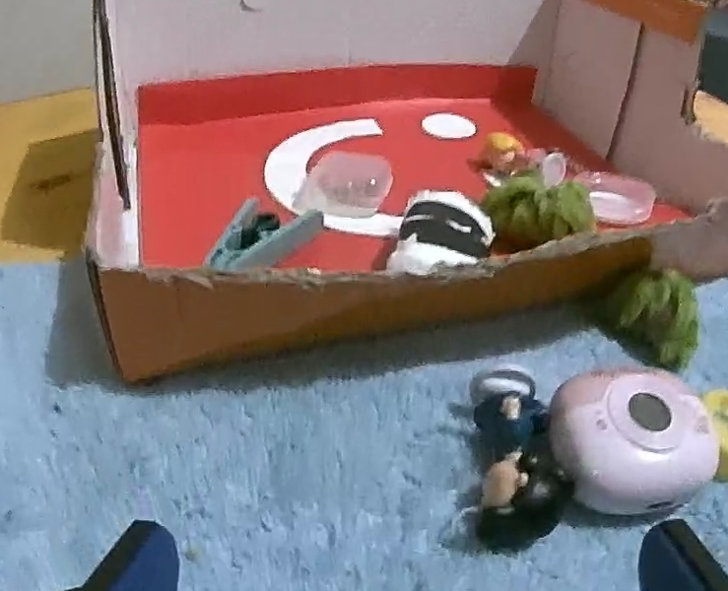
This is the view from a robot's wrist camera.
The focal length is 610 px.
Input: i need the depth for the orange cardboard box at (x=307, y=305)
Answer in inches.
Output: around 6.3in
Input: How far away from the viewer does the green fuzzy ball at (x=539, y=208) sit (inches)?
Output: around 8.7in
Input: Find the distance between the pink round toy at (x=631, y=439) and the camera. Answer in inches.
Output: around 5.7in
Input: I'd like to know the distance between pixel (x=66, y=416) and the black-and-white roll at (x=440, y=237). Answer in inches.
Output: around 5.1in
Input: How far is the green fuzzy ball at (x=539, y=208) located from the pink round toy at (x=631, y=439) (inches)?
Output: around 4.1in
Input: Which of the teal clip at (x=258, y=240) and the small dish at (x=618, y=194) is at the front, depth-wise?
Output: the teal clip
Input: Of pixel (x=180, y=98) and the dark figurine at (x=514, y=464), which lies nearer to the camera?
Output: the dark figurine at (x=514, y=464)
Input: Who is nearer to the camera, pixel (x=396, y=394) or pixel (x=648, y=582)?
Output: pixel (x=648, y=582)
